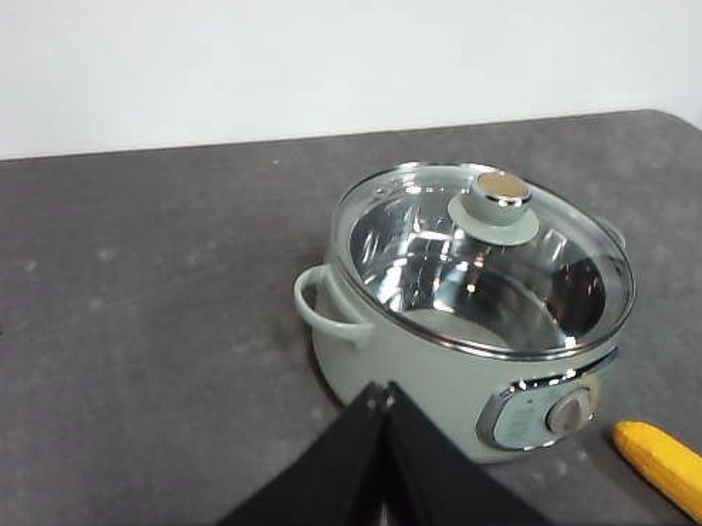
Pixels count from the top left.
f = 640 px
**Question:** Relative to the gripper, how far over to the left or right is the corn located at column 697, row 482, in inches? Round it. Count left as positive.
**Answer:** -9

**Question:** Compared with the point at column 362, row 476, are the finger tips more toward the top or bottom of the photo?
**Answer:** top

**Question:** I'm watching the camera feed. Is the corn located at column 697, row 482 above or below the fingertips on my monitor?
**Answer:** below

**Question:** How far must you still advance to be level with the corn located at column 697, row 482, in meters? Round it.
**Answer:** 0.29

